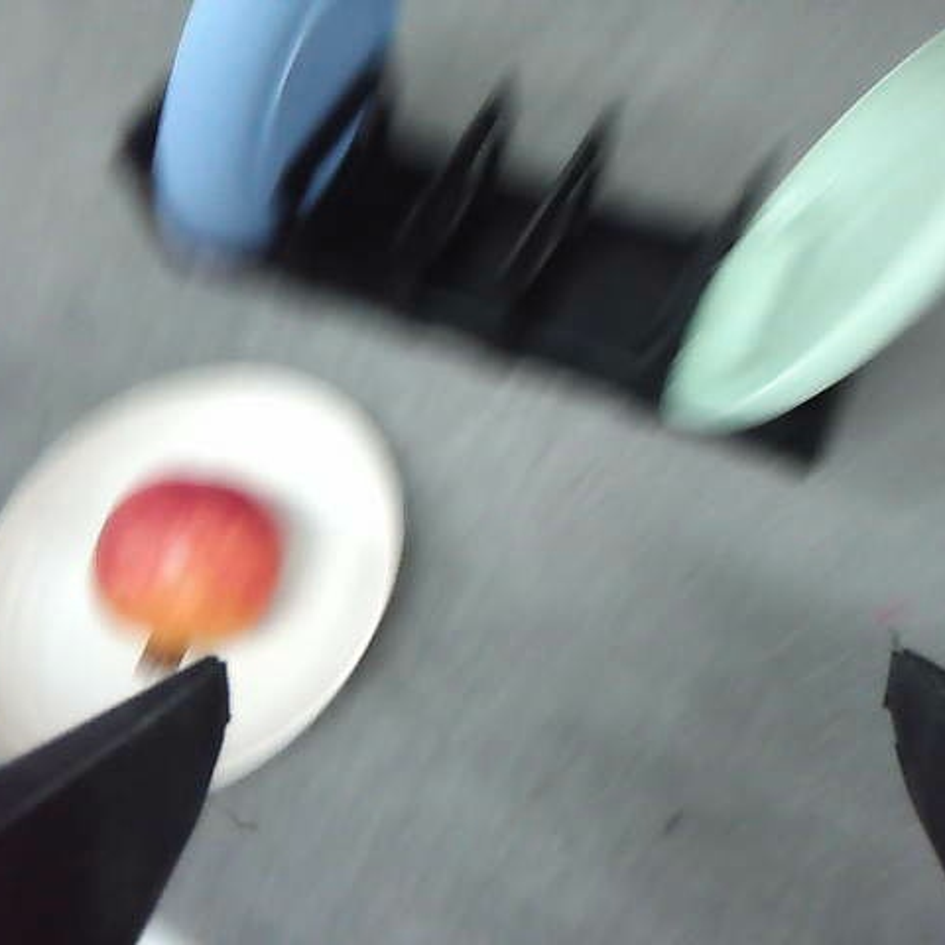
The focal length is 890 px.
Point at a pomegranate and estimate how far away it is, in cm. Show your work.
Pixel: (189, 558)
Opposite edges: (154, 481), (223, 640)
Size in the image = sqrt((223 - 154)^2 + (640 - 481)^2) = 173 px
Actual size ≈ 7.4 cm
Depth = focal length * actual size / size in the image = 890 * 7.4 / 173 = 38.1 cm
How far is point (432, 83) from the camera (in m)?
0.598
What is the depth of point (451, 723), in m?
0.389
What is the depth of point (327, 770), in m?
0.384
